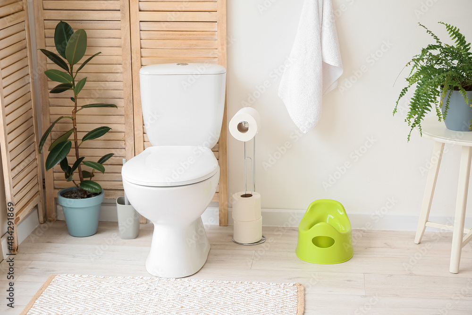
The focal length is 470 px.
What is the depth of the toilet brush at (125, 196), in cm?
227.0
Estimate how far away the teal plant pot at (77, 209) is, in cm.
230.7
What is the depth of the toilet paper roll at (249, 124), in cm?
207.4
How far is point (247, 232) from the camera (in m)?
2.232
